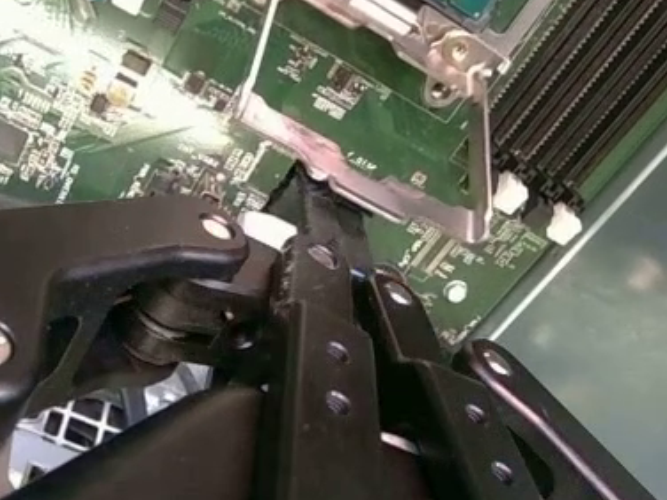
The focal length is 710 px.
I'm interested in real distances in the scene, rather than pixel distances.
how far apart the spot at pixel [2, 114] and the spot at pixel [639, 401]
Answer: I get 21.4 cm.
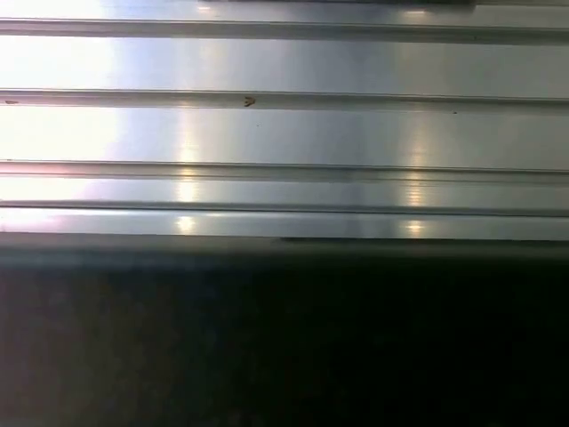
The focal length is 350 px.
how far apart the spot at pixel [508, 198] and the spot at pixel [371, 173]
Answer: I get 8.0 cm.
